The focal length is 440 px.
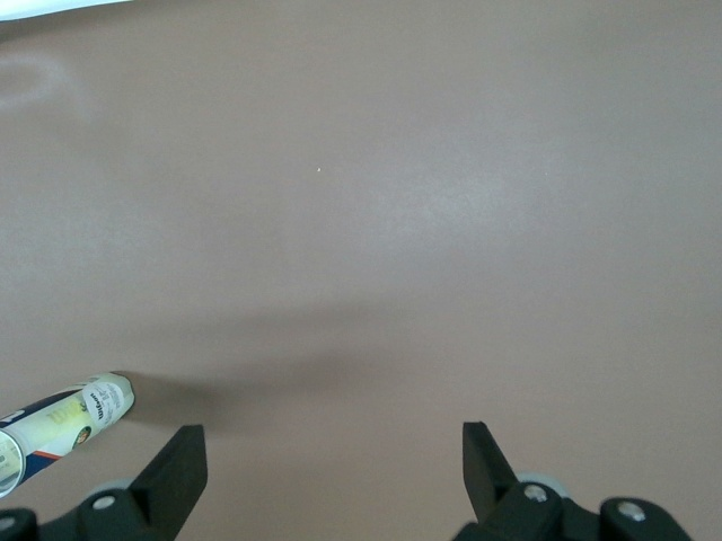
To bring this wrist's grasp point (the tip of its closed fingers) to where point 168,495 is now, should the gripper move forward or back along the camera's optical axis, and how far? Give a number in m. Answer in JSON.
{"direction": "back", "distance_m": 0.044}

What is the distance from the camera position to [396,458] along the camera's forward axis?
2.059ft

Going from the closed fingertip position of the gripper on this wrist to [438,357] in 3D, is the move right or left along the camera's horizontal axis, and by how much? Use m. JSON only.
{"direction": "right", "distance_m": 0.116}

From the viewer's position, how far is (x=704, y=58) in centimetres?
57.4

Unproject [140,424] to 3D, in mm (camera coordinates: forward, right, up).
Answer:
(646, -333, -227)

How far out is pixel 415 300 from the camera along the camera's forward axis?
2.014ft

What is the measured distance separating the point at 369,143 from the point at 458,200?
0.15 metres

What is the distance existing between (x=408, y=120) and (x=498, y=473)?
553 millimetres

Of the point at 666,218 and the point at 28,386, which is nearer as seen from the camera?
the point at 666,218

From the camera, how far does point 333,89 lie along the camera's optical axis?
60.3 centimetres

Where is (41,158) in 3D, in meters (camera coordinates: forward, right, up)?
(0.630, -0.470, 0.166)

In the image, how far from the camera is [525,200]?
0.60 metres

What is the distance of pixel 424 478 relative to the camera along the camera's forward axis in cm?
62.7

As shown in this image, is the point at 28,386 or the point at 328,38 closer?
the point at 328,38

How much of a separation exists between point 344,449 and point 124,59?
642mm

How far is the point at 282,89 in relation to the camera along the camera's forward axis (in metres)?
0.61

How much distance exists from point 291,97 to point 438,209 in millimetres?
257

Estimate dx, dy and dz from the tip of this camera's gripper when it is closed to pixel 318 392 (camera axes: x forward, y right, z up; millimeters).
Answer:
(465, -54, -114)

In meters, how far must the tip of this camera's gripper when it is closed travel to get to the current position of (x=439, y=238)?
0.47

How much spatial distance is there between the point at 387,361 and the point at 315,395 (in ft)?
0.38

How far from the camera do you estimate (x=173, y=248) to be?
628 mm

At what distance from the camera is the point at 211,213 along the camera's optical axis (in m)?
0.62

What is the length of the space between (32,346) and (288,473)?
0.43m

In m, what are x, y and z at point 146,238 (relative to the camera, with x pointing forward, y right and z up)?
(0.629, -0.315, 0.049)
